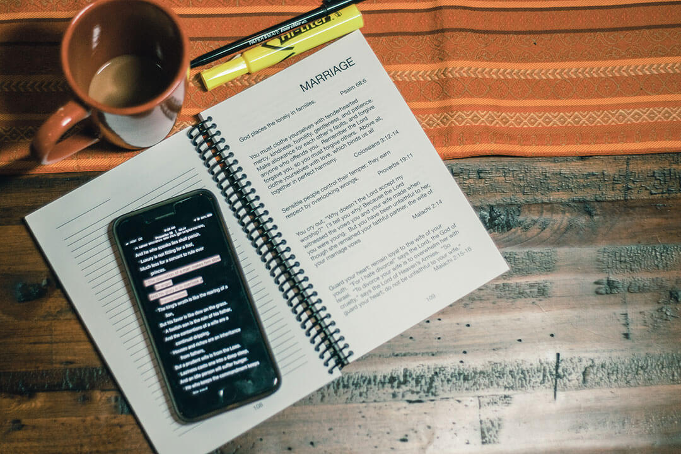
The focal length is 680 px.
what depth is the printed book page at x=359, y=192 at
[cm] 49.3
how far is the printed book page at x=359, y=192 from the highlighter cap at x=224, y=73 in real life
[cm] 13.2
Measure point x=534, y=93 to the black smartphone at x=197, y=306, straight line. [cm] 29.5
